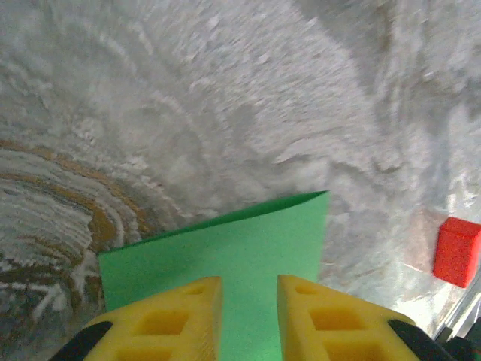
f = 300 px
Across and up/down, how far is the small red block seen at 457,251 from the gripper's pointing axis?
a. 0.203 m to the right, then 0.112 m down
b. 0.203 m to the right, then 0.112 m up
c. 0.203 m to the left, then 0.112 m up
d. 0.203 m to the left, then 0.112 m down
a. 0.203 m to the right, then 0.112 m down
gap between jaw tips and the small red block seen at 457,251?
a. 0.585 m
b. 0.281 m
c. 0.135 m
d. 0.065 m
b. 0.281 m
